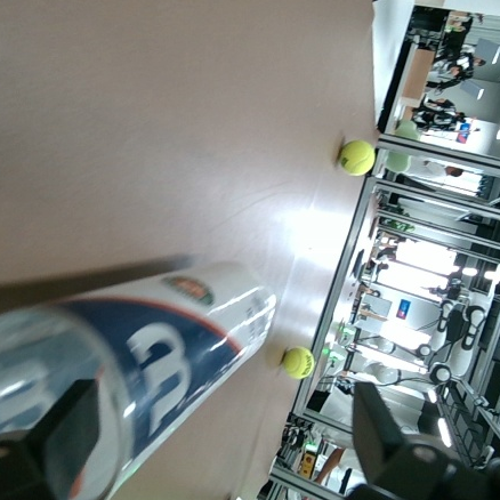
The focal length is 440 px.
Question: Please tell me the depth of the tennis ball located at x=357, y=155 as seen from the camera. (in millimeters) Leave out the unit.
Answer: 867

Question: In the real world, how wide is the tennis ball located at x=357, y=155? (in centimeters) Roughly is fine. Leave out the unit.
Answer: 7

